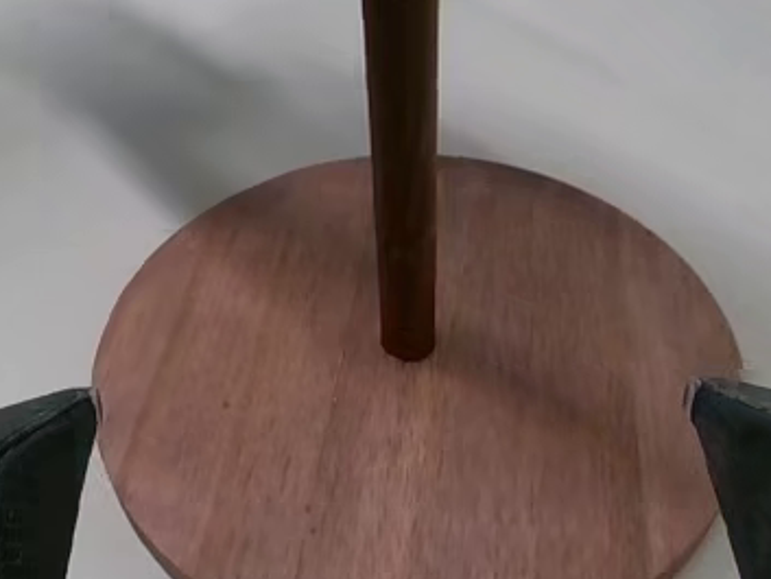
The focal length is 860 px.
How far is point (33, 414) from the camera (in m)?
0.087
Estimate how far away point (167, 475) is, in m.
0.166
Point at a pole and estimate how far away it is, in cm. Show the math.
Location: (409, 22)
Edges: (367, 85), (435, 86)
Size in the image = √((435 - 367)² + (86 - 85)²) = 68 px
Physical size ≈ 1.1 cm
Distance = focal length · physical size / size in the image = 860 · 1.1 / 68 = 13.9 cm
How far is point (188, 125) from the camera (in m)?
0.262
